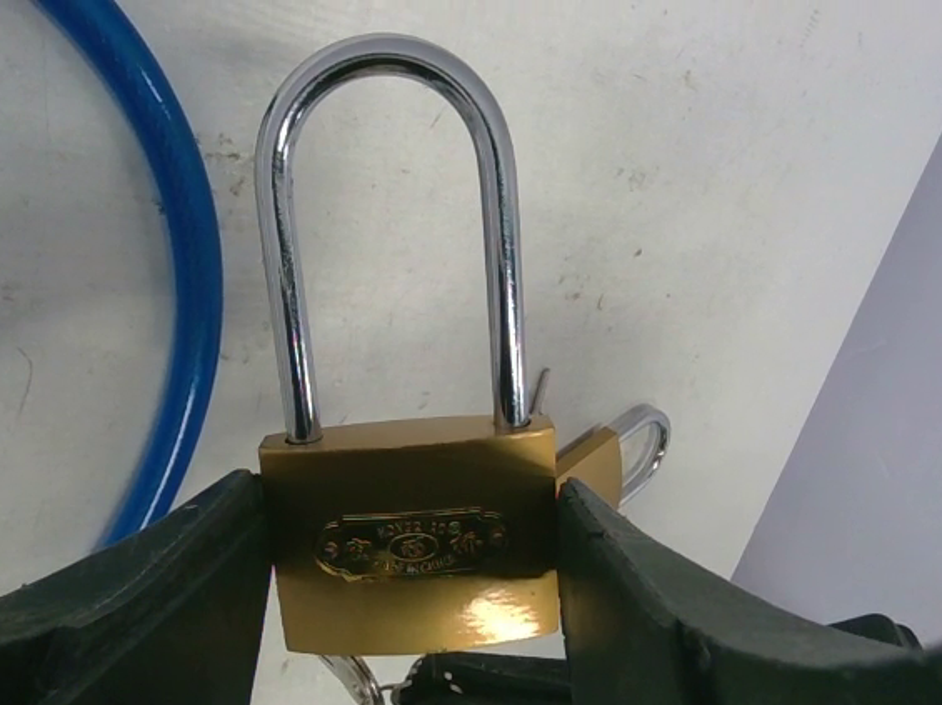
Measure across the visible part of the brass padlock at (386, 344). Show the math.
True size ~ 4.6 cm
Opposite edges: (277, 347), (522, 342)
Size in pixels = sqrt((522 - 277)**2 + (347 - 342)**2) = 245 px
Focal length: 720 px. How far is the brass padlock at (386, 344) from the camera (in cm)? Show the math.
Depth = focal length * true size / size in pixels = 720 * 4.6 / 245 = 13.5 cm
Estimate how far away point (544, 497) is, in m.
0.14
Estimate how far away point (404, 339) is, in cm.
25.9
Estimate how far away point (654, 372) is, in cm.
38.5
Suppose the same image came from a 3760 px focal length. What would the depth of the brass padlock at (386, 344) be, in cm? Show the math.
Depth = focal length * true size / size in pixels = 3760 * 4.6 / 245 = 70.6 cm
